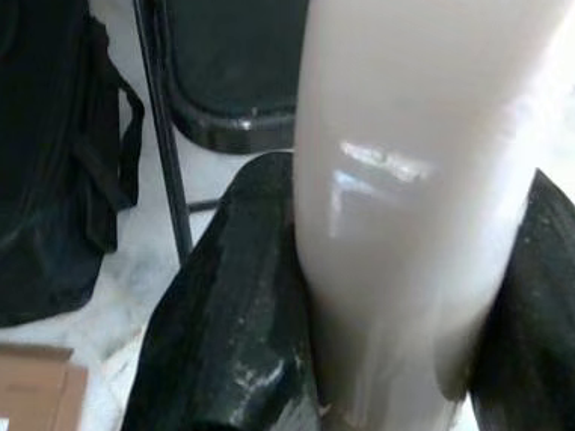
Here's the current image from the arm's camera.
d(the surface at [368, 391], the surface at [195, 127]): 43 cm
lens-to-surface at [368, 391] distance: 7 cm
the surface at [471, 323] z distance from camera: 6 cm
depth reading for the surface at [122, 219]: 90 cm
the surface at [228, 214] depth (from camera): 7 cm
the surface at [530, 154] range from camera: 6 cm
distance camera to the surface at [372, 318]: 6 cm
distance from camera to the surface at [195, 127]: 48 cm
